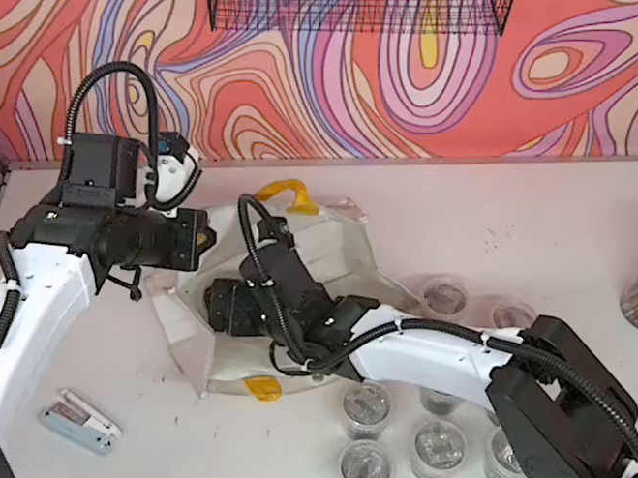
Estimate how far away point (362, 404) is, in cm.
88.0
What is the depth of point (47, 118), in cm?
117.9
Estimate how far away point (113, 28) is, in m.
1.06
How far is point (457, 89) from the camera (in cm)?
115.4
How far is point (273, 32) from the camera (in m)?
1.07
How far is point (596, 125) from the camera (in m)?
1.22
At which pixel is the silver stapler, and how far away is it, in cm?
(75, 421), 90.5 cm
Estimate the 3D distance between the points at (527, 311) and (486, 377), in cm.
43.5
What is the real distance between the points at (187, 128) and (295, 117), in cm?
18.4
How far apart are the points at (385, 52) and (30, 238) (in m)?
0.69
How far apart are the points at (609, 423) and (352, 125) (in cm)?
80.3
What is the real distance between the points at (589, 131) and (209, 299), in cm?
75.5
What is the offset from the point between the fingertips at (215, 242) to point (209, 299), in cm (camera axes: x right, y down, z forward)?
-0.8, 6.9, 1.1
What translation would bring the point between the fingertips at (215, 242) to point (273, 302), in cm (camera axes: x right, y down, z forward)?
7.4, 6.1, -11.3
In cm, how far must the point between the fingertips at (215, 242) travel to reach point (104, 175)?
22.3
